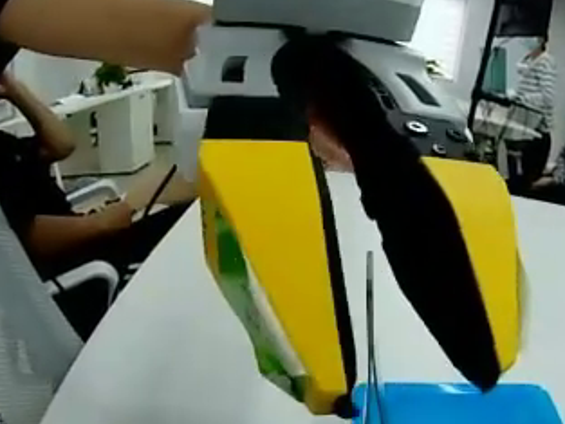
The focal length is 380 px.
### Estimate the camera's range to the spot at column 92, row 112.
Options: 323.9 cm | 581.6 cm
323.9 cm

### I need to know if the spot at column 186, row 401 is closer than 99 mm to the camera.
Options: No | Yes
No

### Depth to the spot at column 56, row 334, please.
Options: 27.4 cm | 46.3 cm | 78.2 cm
27.4 cm

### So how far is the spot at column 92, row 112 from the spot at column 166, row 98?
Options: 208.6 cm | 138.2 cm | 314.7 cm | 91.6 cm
91.6 cm

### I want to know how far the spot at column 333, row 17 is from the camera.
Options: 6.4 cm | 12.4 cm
12.4 cm

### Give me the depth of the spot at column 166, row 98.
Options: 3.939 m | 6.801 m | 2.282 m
3.939 m

